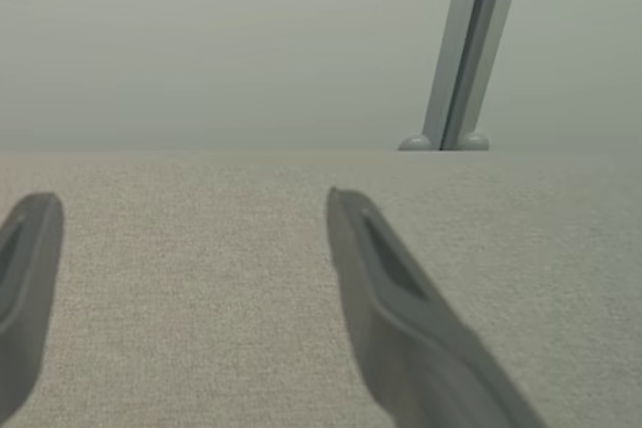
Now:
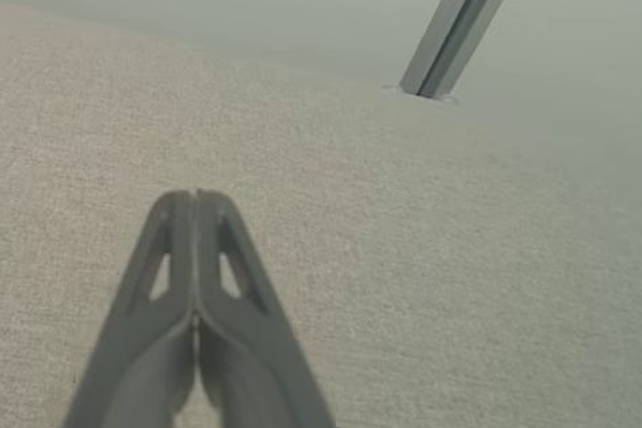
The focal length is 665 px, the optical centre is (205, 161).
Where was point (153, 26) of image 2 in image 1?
[172, 131]
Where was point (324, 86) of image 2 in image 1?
[336, 166]
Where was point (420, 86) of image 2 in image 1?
[441, 137]
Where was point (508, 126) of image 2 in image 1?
[526, 165]
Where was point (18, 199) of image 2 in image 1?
[63, 352]
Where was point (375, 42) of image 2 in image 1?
[387, 99]
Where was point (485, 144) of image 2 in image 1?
[505, 190]
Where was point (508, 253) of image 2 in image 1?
[545, 303]
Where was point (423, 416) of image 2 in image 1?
out of view
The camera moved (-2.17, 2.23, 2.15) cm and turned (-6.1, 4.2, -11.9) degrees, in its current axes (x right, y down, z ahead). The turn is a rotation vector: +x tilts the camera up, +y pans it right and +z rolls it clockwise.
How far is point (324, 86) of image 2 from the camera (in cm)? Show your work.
In image 1: (336, 166)
Lens distortion: small
Without the rotation = (336, 166) rotated by (6.1, -4.2, 11.9) degrees = (290, 118)
Disparity in x = 290 − 324 = -34 px
Pixels from centre = 290 − 205 = 85 px
Depth = (focal length × move right − pixels from centre × move ahead) ÷ disparity = (665 × (-2.17) − 85 × 2.15) ÷ (-34) = (-1443.05 − 182.75) ÷ (-34) = -1625.8 ÷ (-34) = 47.8 cm
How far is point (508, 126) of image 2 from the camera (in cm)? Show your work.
In image 1: (526, 165)
Lens distortion: small
Without the rotation = (526, 165) rotated by (6.1, -4.2, 11.9) degrees = (468, 155)
Disparity in x = 468 − 508 = -40 px
Pixels from centre = 468 − 205 = 263 px
Depth = (focal length × move right − pixels from centre × move ahead) ÷ disparity = (665 × (-2.17) − 263 × 2.15) ÷ (-40) = (-1443.05 − 565.45) ÷ (-40) = -2008.5 ÷ (-40) = 50.2 cm
